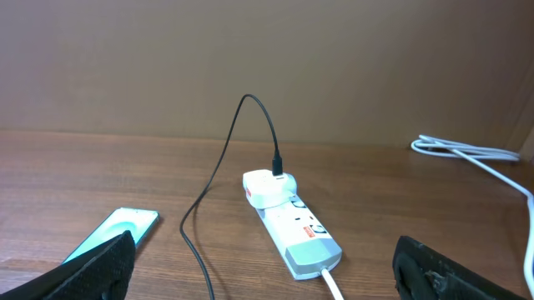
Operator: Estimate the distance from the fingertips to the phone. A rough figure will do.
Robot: 33 cm
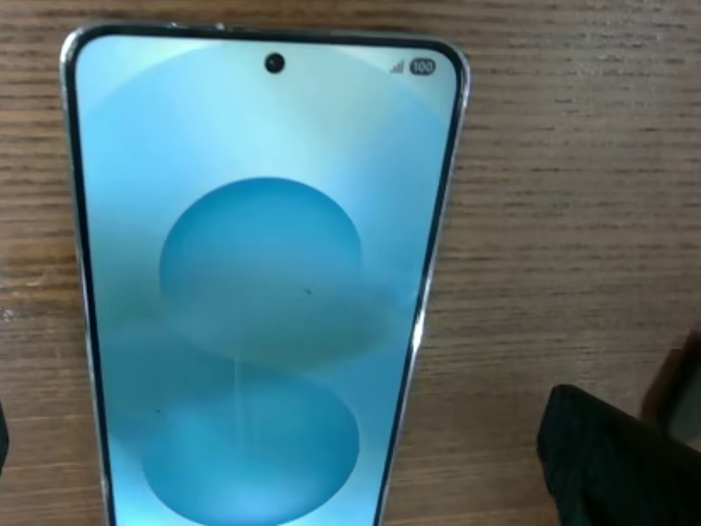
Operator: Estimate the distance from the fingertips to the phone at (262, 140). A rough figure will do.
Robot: 5 cm
